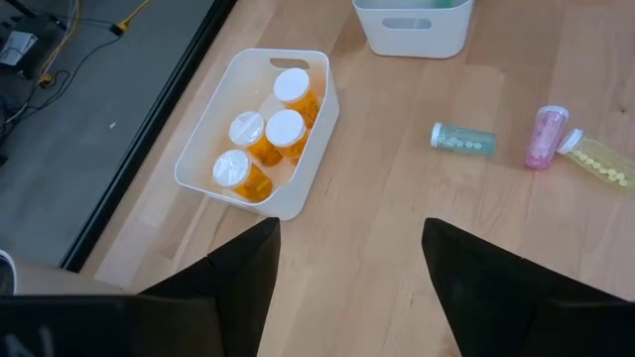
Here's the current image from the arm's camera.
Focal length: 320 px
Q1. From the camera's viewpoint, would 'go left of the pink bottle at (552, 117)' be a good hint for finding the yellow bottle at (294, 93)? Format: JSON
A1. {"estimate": "yes"}

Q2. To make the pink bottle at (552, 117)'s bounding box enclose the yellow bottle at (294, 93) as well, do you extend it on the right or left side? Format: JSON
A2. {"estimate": "left"}

